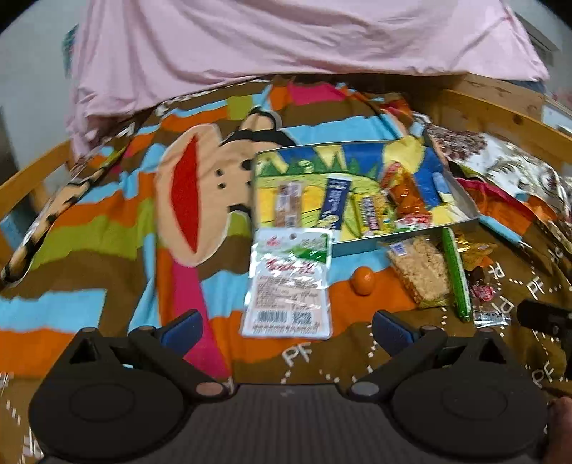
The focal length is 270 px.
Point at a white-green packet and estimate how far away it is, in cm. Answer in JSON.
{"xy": [287, 281], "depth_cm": 32.4}
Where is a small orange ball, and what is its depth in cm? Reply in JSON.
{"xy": [363, 280], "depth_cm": 30.4}
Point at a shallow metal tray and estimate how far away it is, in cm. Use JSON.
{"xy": [468, 207], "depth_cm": 37.0}
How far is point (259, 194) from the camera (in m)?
0.47
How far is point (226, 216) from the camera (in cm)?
41.1
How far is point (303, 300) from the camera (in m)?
0.31
